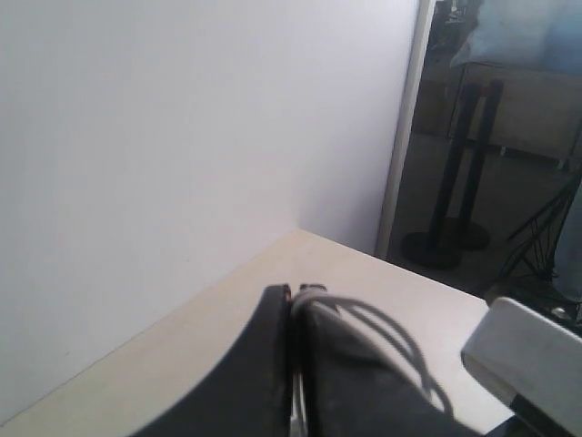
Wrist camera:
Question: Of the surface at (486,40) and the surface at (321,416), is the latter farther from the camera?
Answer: No

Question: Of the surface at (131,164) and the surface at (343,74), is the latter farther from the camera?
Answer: Yes

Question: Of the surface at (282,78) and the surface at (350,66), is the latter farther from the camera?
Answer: Yes

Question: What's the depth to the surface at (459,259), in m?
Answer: 2.342 metres

